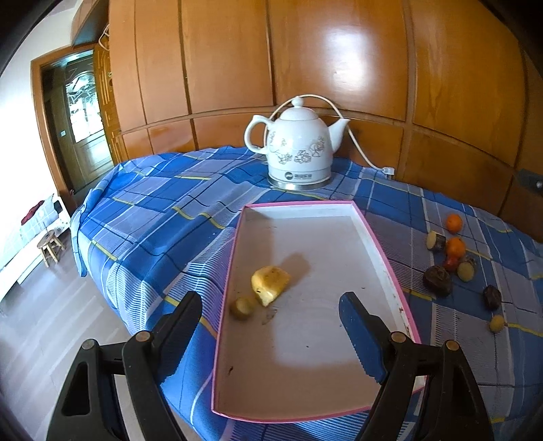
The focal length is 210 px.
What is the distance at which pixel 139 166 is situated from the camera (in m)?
0.655

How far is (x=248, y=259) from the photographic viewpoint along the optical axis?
278 millimetres

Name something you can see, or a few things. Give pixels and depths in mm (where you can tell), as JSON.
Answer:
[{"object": "small yellow-green fruit", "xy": [243, 308], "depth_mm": 200}, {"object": "small stool", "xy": [51, 246]}, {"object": "doorway", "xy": [81, 112]}, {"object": "wooden wall panels", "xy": [339, 68], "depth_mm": 379}, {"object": "white ceramic kettle", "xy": [299, 153], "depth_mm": 380}, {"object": "pink-rimmed white tray", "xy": [322, 254], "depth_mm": 275}]

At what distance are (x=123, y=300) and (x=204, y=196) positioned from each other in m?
0.263

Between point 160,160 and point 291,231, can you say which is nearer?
point 291,231

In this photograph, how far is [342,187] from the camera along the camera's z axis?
0.431 m

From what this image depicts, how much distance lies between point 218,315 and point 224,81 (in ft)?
2.264

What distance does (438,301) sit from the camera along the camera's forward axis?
0.198 meters

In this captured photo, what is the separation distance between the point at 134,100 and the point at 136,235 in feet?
3.136

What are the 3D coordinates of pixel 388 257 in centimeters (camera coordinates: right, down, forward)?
(16.8, 3.0, 26.4)

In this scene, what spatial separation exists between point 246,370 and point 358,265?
7.29 inches

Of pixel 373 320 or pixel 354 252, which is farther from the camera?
pixel 354 252

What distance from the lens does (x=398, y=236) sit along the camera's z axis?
11.75 inches

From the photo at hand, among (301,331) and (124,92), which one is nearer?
(301,331)

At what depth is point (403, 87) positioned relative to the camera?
0.330 metres

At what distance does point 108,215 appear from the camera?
0.434 m

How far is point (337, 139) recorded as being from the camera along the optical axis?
1.288 ft

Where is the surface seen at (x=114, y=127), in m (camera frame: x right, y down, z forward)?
(-1.679, -1.183, 1.552)
